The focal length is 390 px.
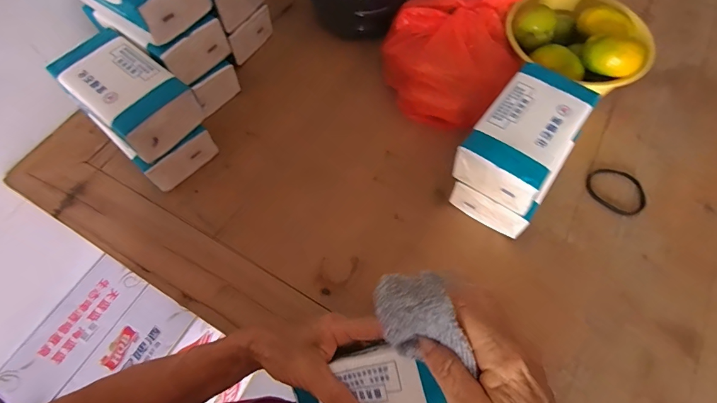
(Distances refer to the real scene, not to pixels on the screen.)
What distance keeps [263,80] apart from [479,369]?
0.52 meters

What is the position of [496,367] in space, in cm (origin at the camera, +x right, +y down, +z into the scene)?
(8.0, 9.6, 22.5)

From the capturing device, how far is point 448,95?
51.7cm

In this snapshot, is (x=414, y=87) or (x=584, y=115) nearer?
(x=584, y=115)

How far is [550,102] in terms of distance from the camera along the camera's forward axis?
0.42 metres

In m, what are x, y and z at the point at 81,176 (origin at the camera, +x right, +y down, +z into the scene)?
(-0.368, -0.034, 0.526)

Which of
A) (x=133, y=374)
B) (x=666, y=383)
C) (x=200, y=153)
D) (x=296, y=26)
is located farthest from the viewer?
(x=296, y=26)

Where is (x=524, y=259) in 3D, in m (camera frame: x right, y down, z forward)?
(0.194, 0.068, 0.455)

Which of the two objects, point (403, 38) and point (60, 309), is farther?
point (60, 309)

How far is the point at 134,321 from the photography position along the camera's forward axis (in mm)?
692

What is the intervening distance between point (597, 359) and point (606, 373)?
15 mm

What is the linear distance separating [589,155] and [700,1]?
0.44 m

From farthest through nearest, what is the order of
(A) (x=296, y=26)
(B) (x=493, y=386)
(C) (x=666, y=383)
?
(A) (x=296, y=26) > (C) (x=666, y=383) > (B) (x=493, y=386)

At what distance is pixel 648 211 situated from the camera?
492 mm

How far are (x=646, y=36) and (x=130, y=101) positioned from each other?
0.63 m

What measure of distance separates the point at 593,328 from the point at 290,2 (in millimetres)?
667

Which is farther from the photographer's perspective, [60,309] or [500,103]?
[60,309]

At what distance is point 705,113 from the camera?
57.0 centimetres

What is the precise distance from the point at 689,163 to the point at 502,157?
329 millimetres

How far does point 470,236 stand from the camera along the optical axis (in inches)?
18.58

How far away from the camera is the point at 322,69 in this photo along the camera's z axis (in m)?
0.61

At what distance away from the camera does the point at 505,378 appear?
222 mm

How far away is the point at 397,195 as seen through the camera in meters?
0.51
